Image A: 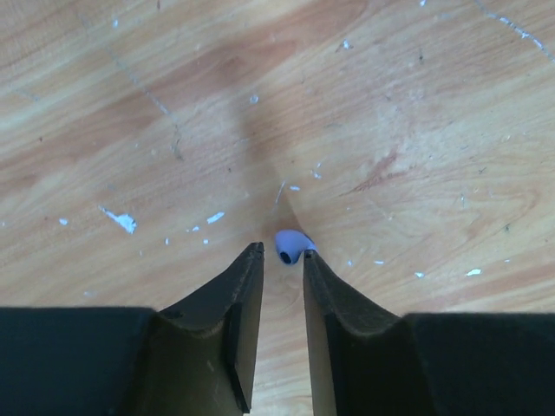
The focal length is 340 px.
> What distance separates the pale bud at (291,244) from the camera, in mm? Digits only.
151
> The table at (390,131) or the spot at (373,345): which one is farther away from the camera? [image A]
table at (390,131)
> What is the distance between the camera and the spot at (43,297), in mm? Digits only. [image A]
172
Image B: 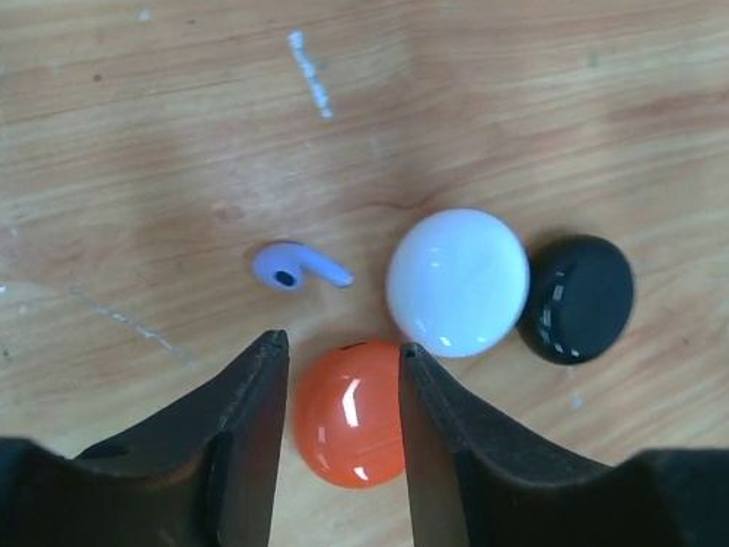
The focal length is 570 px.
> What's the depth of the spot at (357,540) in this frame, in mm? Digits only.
211
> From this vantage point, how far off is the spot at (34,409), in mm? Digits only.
155
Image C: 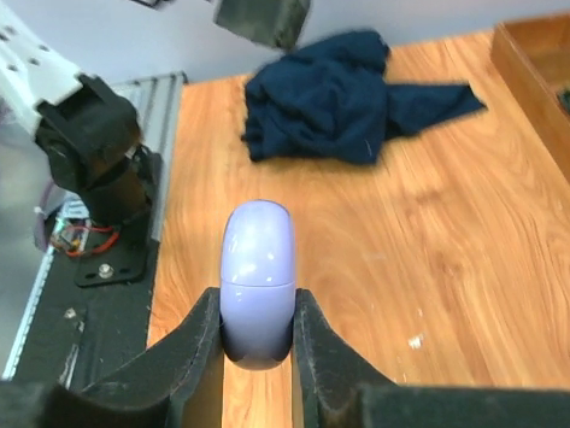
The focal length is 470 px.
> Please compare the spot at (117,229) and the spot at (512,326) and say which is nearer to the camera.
spot at (512,326)
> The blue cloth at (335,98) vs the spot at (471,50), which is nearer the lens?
blue cloth at (335,98)
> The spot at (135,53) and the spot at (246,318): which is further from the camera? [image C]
spot at (135,53)
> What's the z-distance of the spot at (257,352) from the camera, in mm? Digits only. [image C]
118
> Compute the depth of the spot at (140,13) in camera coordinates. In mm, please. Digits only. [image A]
121
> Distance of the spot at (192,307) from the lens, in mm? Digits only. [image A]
79
